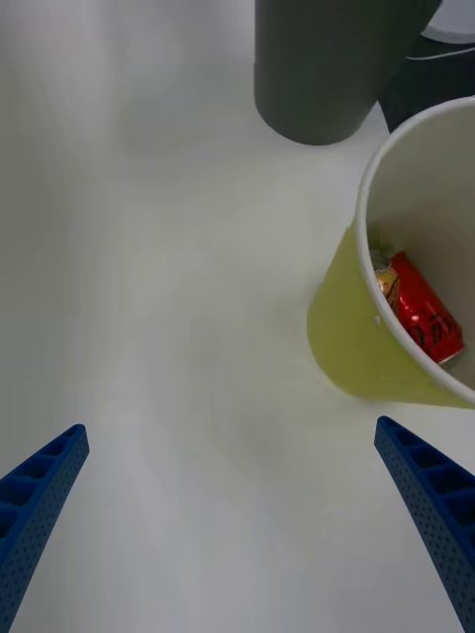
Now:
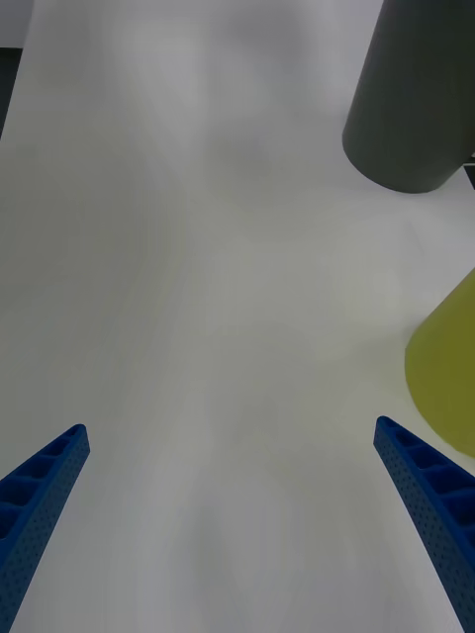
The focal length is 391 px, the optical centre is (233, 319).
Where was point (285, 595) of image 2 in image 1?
[200, 516]
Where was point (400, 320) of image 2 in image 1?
[302, 280]
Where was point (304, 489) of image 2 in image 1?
[214, 437]
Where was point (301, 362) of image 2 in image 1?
[210, 330]
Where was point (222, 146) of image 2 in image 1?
[130, 119]
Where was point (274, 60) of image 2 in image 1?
[181, 0]
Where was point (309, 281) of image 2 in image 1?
[218, 252]
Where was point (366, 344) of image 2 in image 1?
[270, 307]
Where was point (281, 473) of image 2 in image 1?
[195, 426]
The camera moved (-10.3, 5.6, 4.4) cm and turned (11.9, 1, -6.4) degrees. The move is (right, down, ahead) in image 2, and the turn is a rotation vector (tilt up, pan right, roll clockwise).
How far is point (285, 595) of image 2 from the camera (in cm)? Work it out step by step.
In image 1: (200, 516)
Lens distortion: too large to triangulate
Depth ≈ 28.8 cm
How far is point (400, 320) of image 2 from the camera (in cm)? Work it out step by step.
In image 1: (302, 280)
Lens distortion: small
Without the rotation = (302, 280) rotated by (-11.9, -1, 6.4) degrees = (295, 369)
Disparity in x = 295 − 400 = -105 px
Pixels from centre = 295 − 233 = 62 px
Depth = (focal length × move right − pixels from centre × move ahead) ÷ disparity = (391 × (-10.3) − 62 × 4.4) ÷ (-105) = (-4027.3 − 272.8) ÷ (-105) = -4300.1 ÷ (-105) = 41.0 cm
